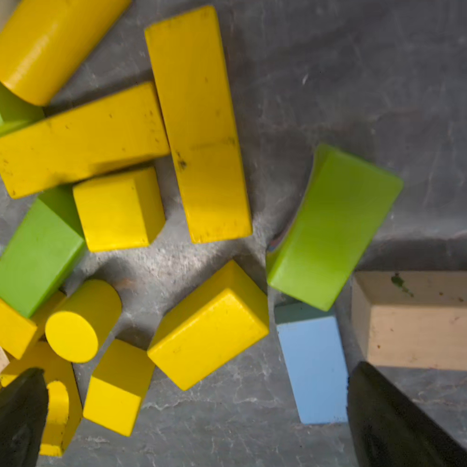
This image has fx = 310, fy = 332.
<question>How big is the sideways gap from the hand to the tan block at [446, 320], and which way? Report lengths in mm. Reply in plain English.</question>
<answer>Around 101 millimeters to the right.</answer>
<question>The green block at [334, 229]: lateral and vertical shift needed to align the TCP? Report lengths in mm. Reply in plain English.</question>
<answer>55 millimeters to the right and 27 millimeters up to line up with the green block at [334, 229].</answer>
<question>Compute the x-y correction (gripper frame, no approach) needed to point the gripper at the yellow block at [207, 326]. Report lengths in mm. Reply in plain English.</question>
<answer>To line the gripper up with the yellow block at [207, 326] in its own frame, it should move 6 millimeters to the right and 23 millimeters down.</answer>
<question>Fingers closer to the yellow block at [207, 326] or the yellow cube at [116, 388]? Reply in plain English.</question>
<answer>Nearer: the yellow block</answer>
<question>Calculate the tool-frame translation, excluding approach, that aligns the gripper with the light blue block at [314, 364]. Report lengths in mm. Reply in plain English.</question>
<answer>The in-plane displacement from the gripper axis to the light blue block at [314, 364] amounts to 61 millimeters to the right and 47 millimeters down.</answer>
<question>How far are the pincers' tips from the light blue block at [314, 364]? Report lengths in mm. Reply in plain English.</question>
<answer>My estimate: 91 millimeters.</answer>
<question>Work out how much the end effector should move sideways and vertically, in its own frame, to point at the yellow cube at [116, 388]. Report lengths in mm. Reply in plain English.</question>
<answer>The in-plane displacement from the gripper axis to the yellow cube at [116, 388] amounts to 42 millimeters to the left and 67 millimeters down.</answer>
